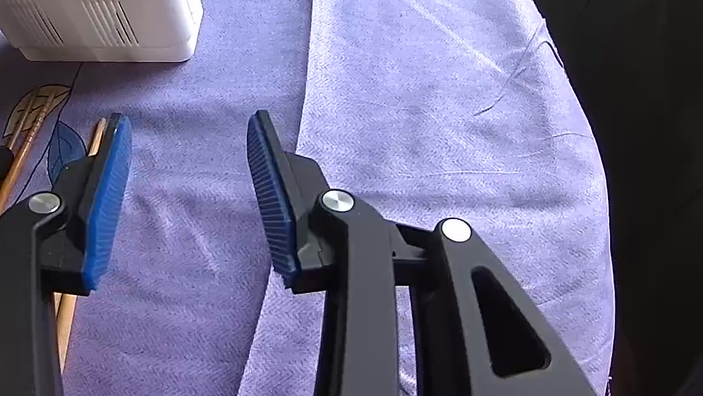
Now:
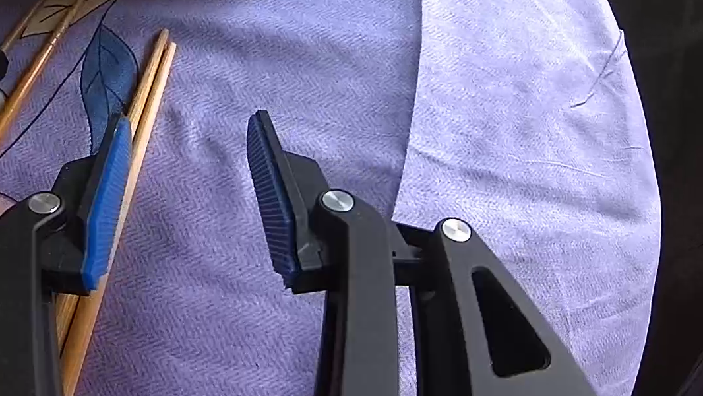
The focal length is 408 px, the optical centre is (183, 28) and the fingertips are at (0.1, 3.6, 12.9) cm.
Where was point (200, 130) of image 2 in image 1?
[131, 190]
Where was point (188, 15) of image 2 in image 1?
[119, 104]
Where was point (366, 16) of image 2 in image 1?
[260, 80]
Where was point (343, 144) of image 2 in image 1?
[238, 187]
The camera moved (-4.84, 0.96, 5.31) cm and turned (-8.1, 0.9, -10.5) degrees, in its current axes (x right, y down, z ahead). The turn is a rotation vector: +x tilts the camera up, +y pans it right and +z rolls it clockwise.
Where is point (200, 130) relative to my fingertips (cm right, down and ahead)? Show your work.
Same point in image 1: (131, 190)
Lens distortion: small
Corrected for the turn = (131, 190) rotated by (8.1, -0.9, 10.5) degrees = (104, 115)
Parallax in x = 104 - 200 = -96 px
Pixels from centre = 104 - 183 = -79 px
Depth = (focal length · move right - pixels from centre · move ahead) / parallax = (408 · (-4.84) - (-79) · 5.31) / (-96) = (-1974.72 - (-419.49)) / (-96) = -1555.23 / (-96) = 16.2 cm
Right of the camera = (x - centre x) · depth / focal length = (200 - 183) · 16.2 / 408 = 0.7 cm
Down from the camera = (y - centre y) · depth / focal length = (130 - 28) · 16.2 / 408 = 4.0 cm
Offset = (right, down, depth) - fingertips = (0.7, 4.0, 16.2) - (0.1, 3.6, 12.9) = (0.6, 0.4, 3.3) cm
Is that point where the fingertips would close? no
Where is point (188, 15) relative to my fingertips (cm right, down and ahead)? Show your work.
Same point in image 1: (119, 104)
Lens distortion: small
Corrected for the turn = (119, 104) rotated by (8.1, -0.9, 10.5) degrees = (106, 33)
Parallax in x = 106 - 188 = -82 px
Pixels from centre = 106 - 183 = -77 px
Depth = (focal length · move right - pixels from centre · move ahead) / parallax = (408 · (-4.84) - (-77) · 5.31) / (-82) = (-1974.72 - (-408.87)) / (-82) = -1565.85 / (-82) = 19.1 cm
Right of the camera = (x - centre x) · depth / focal length = (188 - 183) · 19.1 / 408 = 0.2 cm
Down from the camera = (y - centre y) · depth / focal length = (15 - 28) · 19.1 / 408 = -0.6 cm
Offset = (right, down, depth) - fingertips = (0.2, -0.6, 19.1) - (0.1, 3.6, 12.9) = (0.1, -4.2, 6.2) cm
Is that point where the fingertips would close? no
